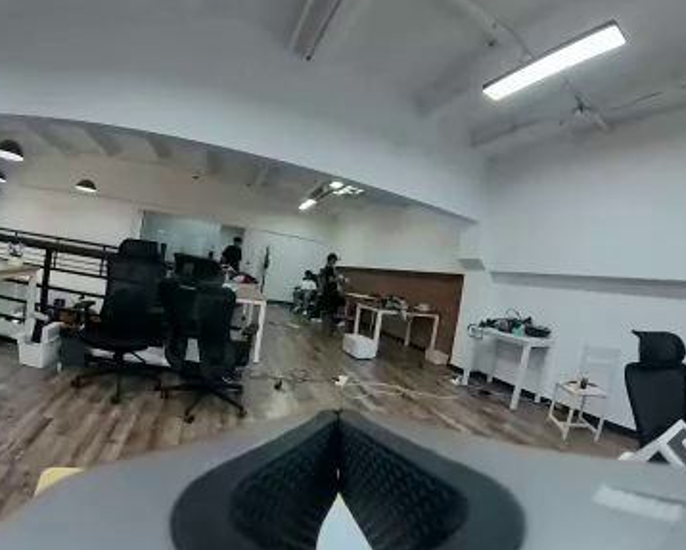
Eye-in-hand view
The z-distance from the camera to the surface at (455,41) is 2.30 m.
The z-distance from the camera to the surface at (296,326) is 5.62 m.
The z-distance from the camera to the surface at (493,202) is 4.00 m.
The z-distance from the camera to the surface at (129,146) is 4.13 m.
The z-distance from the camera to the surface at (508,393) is 3.37 m.
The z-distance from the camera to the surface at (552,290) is 3.18 m.
